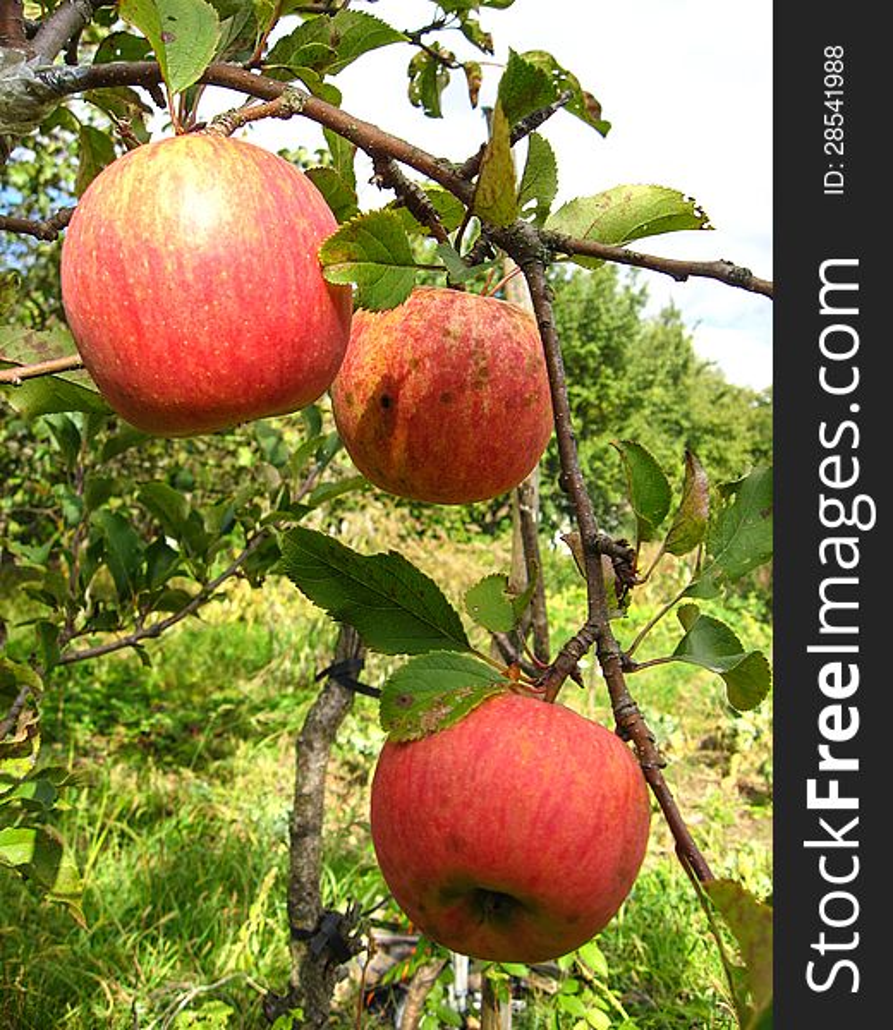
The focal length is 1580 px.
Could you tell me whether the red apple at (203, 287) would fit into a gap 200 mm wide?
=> Yes
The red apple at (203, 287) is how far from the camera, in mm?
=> 411
